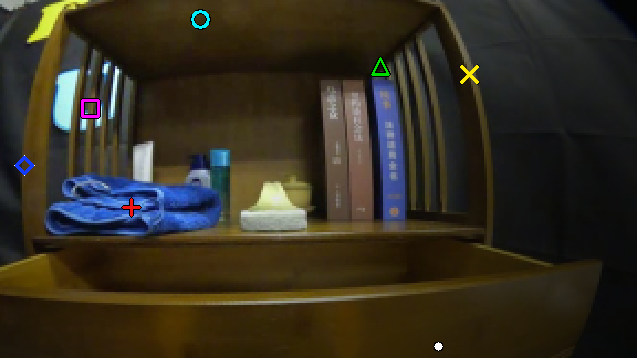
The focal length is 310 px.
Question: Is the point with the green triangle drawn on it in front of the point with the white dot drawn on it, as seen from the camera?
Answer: no

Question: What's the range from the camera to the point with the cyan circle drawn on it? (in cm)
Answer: ~41.8 centimetres

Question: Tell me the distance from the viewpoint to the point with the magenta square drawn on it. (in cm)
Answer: ~41.1 centimetres

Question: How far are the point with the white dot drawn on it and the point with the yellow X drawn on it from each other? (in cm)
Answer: ~36.9 centimetres

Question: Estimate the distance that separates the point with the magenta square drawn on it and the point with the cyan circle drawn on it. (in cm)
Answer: ~24.3 centimetres

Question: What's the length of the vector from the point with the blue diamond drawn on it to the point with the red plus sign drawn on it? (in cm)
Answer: ~15.5 centimetres

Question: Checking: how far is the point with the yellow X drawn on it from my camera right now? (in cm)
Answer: ~35.9 centimetres

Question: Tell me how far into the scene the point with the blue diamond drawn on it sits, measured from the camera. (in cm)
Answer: ~24.2 centimetres

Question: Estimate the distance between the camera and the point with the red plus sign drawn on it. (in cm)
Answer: ~28.8 centimetres

